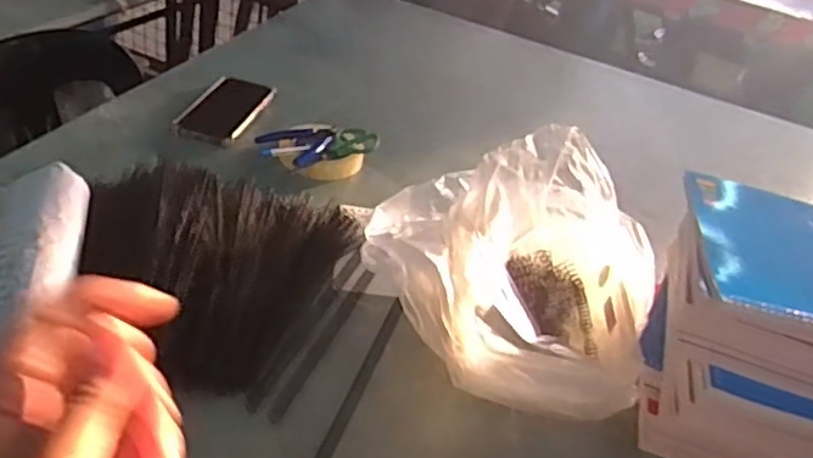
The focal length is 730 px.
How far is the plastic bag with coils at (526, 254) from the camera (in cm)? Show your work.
Opposite edges: (548, 125), (548, 414)
Actual size parallel to the image plane: about 28.5 cm
Size in the image = 414 - 125 = 289 px
Depth = focal length * actual size / size in the image = 730 * 28.5 / 289 = 72.0 cm
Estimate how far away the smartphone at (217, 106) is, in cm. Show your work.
Opposite edges: (173, 127), (275, 89)
Actual size parallel to the image plane: about 14.4 cm
Size in the image = sqrt((275 - 173)^2 + (127 - 89)^2) = 109 px
Depth = focal length * actual size / size in the image = 730 * 14.4 / 109 = 96.4 cm
